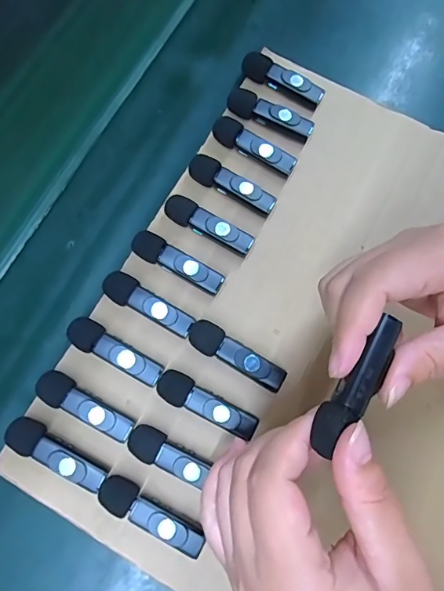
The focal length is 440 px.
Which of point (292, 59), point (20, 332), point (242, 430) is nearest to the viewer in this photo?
point (242, 430)

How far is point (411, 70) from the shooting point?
33.4 cm

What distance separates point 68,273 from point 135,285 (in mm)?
52

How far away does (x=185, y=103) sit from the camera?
1.098ft

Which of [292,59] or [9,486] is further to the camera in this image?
[292,59]

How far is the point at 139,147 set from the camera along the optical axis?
1.068 ft

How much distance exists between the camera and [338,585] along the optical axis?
160 mm

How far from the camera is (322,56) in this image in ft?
1.107

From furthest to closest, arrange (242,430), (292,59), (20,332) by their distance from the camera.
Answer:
(292,59) > (20,332) > (242,430)

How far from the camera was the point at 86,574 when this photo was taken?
27.1 cm

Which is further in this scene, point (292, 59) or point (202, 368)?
point (292, 59)

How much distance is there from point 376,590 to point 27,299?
258 mm

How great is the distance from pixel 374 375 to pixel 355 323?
0.022 metres

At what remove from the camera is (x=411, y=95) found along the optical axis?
0.329 meters

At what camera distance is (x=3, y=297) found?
31.1cm

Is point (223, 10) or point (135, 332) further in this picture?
point (223, 10)

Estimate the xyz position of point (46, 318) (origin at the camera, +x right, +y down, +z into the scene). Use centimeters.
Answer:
(-11.8, 1.5, 30.2)

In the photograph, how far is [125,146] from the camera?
32.8cm

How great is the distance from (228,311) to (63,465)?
0.443 feet

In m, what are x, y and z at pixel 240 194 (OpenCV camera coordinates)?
(0.013, -0.070, 0.299)

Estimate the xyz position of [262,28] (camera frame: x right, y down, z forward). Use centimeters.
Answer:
(3.3, -21.6, 34.4)

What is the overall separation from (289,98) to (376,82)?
7.2 centimetres

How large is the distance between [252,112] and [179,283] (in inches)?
5.40
